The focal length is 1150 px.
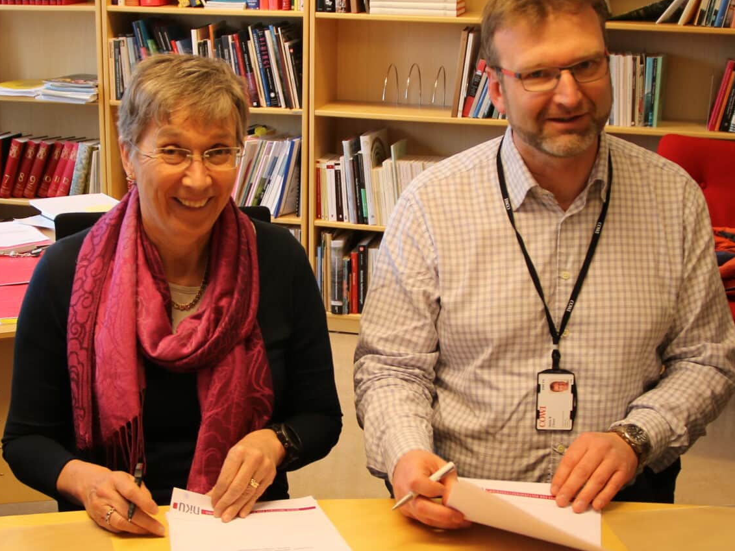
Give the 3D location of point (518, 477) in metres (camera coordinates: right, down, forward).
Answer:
(0.26, 0.35, 1.97)

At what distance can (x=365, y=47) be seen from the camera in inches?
197

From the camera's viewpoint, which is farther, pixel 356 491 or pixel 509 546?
pixel 356 491

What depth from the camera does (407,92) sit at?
4.98 metres

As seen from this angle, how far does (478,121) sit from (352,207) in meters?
0.63

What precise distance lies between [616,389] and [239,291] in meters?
0.65

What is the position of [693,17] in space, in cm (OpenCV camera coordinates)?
(122, -97, 437)

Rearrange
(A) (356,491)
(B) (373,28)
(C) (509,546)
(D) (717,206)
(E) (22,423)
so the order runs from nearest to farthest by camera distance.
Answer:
1. (C) (509,546)
2. (E) (22,423)
3. (A) (356,491)
4. (D) (717,206)
5. (B) (373,28)

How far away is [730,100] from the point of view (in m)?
4.42

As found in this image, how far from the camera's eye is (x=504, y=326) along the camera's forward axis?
1.93 m

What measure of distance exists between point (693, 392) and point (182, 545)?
2.94ft

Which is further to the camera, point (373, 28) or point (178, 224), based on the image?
point (373, 28)

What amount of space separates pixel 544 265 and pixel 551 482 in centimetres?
43

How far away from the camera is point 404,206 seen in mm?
2043

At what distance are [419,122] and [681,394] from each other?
3.15m

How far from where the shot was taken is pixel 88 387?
5.94 ft

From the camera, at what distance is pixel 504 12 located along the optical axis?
6.30 feet

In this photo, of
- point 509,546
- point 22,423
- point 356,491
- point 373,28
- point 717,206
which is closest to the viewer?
point 509,546

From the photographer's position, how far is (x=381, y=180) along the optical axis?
4729 mm

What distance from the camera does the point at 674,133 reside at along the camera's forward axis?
4.31 m

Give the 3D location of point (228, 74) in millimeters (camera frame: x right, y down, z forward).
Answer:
(-226, -325, 1858)

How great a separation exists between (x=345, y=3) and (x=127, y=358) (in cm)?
313

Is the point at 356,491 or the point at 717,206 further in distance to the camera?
the point at 717,206
